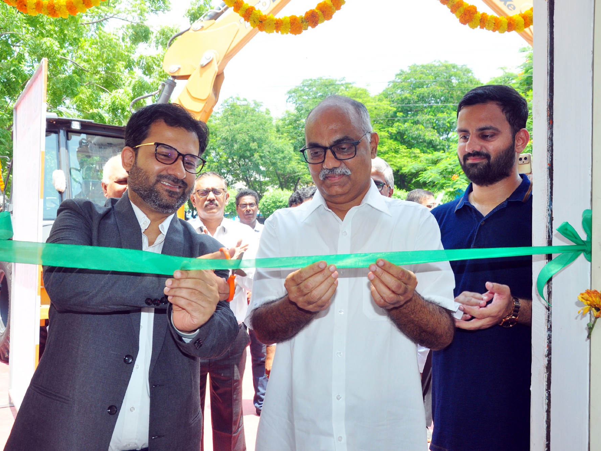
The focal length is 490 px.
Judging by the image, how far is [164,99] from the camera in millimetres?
7321

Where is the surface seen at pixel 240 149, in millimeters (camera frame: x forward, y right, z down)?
(42853, -5278, -6704)

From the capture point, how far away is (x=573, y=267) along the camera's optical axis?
154 cm

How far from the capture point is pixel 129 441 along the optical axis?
74.2 inches

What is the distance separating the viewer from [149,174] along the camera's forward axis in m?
2.15

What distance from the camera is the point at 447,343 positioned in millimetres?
1951

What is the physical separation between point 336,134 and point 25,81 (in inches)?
479

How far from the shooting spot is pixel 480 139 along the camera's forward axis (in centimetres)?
254

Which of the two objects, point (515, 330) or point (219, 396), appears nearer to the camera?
point (515, 330)

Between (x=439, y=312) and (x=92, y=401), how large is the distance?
4.44 ft

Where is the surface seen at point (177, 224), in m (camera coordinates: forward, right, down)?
(2.23, -0.56, -0.01)

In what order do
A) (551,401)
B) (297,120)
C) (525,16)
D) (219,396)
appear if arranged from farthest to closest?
(297,120), (525,16), (219,396), (551,401)

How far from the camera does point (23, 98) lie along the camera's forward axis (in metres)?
4.82

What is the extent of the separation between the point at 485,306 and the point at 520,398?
0.50 meters

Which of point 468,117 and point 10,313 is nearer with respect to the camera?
point 468,117

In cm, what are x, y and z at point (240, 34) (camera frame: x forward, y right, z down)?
(753, -93, -296)

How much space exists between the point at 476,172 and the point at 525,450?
4.34ft

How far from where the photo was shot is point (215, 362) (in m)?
4.06

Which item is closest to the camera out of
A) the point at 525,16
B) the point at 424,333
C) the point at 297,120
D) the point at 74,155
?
the point at 424,333

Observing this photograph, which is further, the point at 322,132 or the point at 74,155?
the point at 74,155

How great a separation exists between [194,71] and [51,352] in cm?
654

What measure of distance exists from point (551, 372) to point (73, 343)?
1.71 m

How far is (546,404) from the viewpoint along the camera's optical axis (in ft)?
5.29
